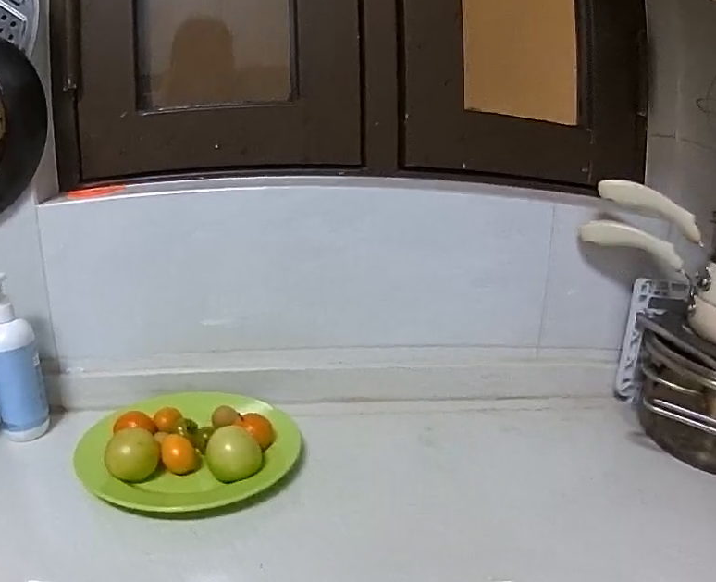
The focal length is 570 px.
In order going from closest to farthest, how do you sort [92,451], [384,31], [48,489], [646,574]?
[646,574] → [48,489] → [92,451] → [384,31]

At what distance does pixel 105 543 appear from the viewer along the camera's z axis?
38.6 cm

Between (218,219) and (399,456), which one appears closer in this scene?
(399,456)

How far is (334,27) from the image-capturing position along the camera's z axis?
24.89 inches

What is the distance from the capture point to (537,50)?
68.9cm

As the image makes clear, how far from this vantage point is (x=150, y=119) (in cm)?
62.4

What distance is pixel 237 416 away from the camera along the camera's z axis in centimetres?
56.7

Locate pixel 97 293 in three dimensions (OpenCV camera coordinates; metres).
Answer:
(-0.290, -0.006, 0.598)

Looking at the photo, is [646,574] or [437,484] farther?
[437,484]

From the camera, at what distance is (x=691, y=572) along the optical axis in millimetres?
386

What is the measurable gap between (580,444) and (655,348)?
14.7cm

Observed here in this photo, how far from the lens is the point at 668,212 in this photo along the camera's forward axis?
57.9cm

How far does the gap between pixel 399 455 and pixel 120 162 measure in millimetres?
460

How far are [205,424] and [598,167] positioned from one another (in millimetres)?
601

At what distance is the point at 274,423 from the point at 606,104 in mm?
601

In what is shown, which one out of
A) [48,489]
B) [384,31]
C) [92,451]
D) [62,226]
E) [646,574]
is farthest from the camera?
[384,31]

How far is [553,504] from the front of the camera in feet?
1.57

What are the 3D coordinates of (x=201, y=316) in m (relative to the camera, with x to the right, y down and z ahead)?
(-0.175, 0.027, 0.627)

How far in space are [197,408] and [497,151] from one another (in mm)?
478

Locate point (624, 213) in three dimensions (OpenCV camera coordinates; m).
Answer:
(0.339, -0.114, 0.672)

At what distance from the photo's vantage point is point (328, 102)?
0.65m

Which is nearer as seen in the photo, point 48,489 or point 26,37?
point 48,489

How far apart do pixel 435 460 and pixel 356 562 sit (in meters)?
0.17
